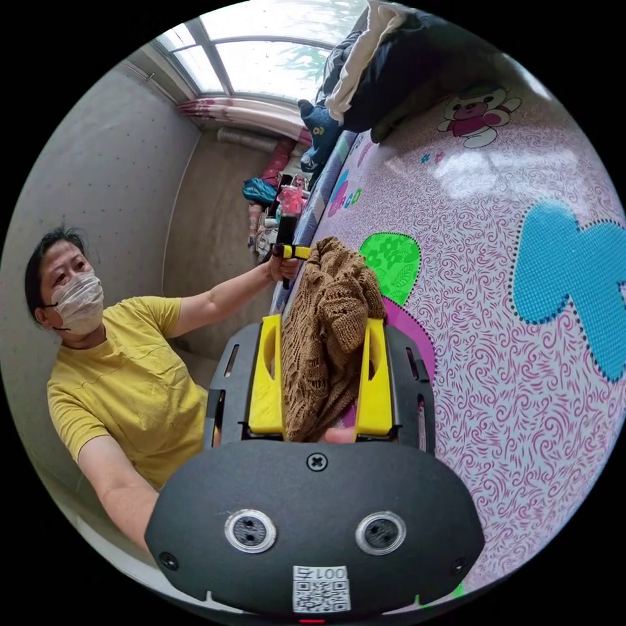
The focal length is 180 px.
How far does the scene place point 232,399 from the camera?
66mm

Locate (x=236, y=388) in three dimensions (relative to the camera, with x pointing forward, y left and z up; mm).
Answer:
(71, 34, -30)

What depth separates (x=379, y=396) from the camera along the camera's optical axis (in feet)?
0.23

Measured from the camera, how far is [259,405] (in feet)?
0.22

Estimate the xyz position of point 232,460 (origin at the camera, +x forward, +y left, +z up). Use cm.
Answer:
(4.2, 2.5, -4.3)

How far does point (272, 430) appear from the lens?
0.194 feet

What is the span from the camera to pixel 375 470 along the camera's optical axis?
1.59 inches

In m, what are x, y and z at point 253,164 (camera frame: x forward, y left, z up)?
(2.477, 1.093, 2.711)

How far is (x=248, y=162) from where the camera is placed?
96.27 inches

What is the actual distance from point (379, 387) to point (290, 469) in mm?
48

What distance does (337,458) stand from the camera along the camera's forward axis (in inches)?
1.73

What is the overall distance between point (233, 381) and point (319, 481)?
0.05 meters

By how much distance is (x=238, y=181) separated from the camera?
2570 mm

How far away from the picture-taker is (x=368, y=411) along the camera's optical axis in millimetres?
64

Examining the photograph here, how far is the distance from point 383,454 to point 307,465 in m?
0.02

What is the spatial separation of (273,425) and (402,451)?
4.5cm
